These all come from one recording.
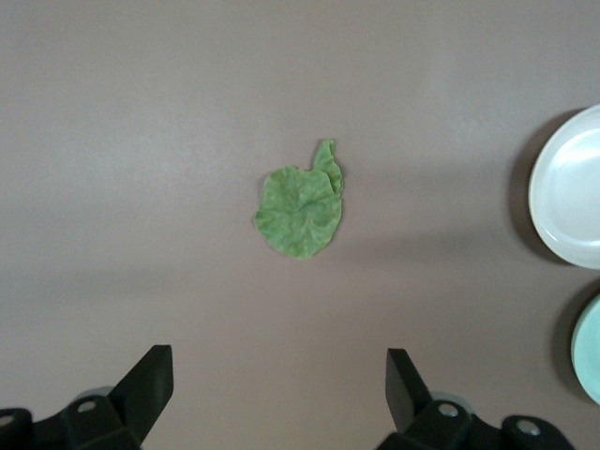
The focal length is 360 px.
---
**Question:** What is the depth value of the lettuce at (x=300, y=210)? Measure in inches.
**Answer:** 17.7

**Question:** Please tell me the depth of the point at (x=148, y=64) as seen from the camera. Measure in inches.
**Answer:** 16.7

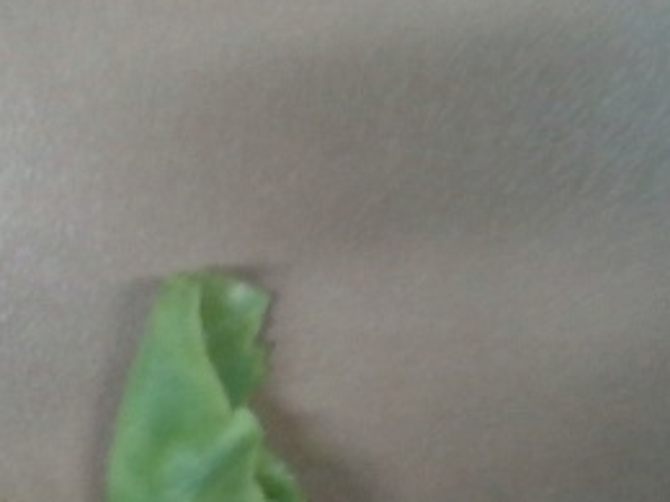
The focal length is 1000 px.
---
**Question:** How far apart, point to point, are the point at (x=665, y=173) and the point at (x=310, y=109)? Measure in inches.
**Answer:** 2.0

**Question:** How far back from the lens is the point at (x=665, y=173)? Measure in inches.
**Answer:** 5.9

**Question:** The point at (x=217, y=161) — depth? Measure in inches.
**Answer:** 5.8

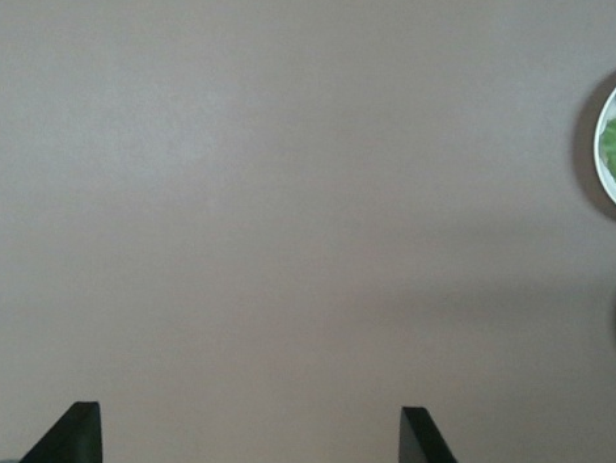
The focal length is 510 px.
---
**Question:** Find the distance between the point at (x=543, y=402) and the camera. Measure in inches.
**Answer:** 25.4

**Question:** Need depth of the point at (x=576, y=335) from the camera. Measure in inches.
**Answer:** 25.0

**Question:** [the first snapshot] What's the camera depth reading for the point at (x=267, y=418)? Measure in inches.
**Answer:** 19.8

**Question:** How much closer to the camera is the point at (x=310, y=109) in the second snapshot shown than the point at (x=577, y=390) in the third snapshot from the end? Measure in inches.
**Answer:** 13.7

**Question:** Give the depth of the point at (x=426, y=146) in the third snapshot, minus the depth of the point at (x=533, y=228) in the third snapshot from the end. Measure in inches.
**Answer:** 6.0

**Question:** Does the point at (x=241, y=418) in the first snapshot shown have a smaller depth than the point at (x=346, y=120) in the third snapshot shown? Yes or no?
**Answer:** yes

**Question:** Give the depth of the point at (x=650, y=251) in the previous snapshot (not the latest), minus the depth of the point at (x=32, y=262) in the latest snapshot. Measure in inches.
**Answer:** -18.8

